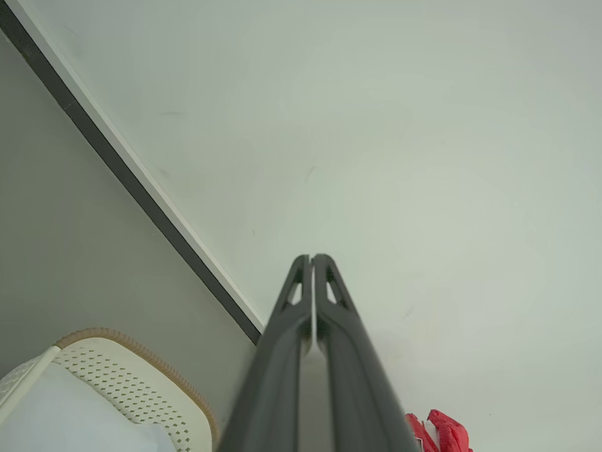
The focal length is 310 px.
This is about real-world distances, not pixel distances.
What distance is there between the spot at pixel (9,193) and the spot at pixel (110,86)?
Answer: roughly 24.9 cm
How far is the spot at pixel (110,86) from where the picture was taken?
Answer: Maybe 56.0 cm.
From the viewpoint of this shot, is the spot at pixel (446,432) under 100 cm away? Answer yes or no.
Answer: yes
